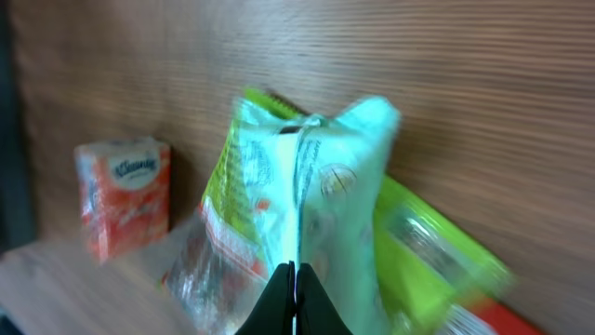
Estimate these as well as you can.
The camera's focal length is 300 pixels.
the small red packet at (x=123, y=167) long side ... 0.07 m
